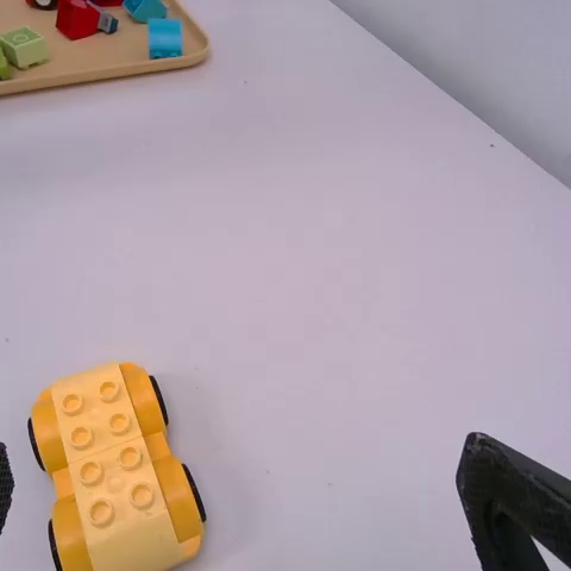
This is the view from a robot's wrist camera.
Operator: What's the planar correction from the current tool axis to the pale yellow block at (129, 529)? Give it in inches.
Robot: 1.6 to the left, 3.4 down
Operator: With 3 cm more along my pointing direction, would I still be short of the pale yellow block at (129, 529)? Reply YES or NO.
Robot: YES
